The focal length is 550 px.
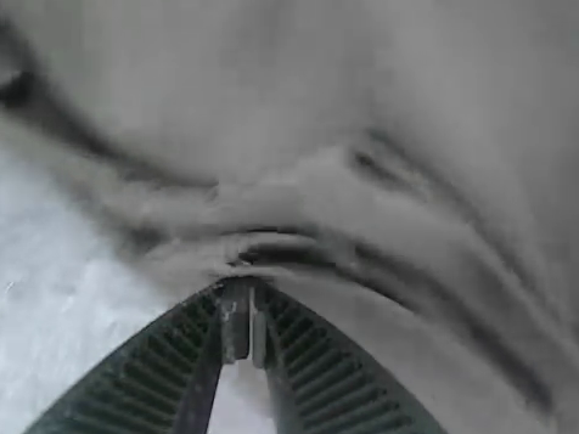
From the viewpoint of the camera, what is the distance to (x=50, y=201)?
14.9 cm

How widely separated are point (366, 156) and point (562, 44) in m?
0.049

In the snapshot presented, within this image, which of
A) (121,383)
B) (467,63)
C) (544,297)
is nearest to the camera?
(121,383)

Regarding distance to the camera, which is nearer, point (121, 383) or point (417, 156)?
point (121, 383)

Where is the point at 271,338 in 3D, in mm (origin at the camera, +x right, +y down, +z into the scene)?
(-4, 25, 111)

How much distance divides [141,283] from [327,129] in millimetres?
70

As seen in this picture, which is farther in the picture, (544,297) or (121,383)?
(544,297)

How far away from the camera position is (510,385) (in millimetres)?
155

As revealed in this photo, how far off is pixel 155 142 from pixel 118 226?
27mm

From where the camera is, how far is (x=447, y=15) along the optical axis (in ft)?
0.392

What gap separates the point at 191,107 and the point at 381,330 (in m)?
0.078

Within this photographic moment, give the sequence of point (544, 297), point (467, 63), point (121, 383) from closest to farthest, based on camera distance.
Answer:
point (121, 383)
point (467, 63)
point (544, 297)

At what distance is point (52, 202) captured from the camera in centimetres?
14.9

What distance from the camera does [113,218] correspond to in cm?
14.5

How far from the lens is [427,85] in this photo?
0.126m

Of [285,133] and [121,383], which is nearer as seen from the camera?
[121,383]

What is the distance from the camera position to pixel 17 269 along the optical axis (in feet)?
0.525

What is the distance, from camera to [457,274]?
0.476 feet

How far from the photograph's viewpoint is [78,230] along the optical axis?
15.3 cm

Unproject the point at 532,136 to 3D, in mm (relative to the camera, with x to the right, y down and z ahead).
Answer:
(57, -19, 130)

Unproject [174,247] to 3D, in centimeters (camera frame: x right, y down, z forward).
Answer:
(-3.1, 0.8, 14.7)

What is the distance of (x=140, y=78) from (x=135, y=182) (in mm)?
27

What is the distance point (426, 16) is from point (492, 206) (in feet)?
0.161
